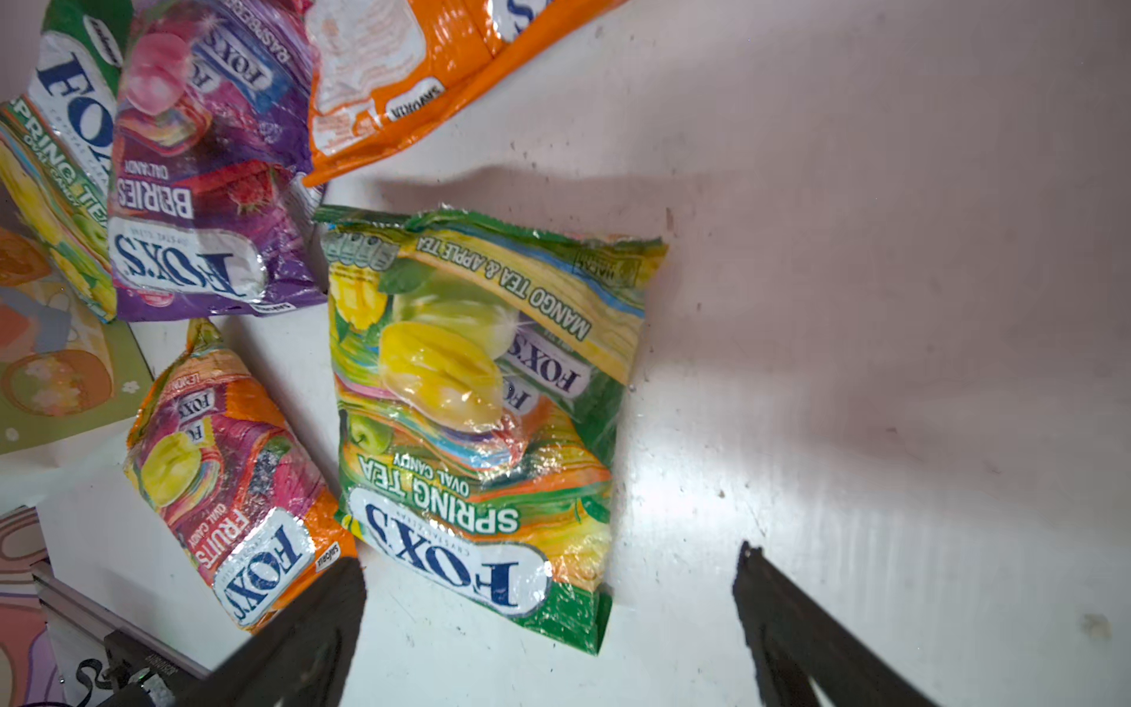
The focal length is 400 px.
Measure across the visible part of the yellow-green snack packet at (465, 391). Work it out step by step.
Actual size ≈ 14.0 cm
Opposite edges: (436, 581), (492, 219)
Size in the image = √((492 - 436)² + (581 - 219)²) = 366 px
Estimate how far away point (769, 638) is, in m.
0.084
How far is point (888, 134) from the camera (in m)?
0.107
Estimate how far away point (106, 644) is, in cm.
38.7
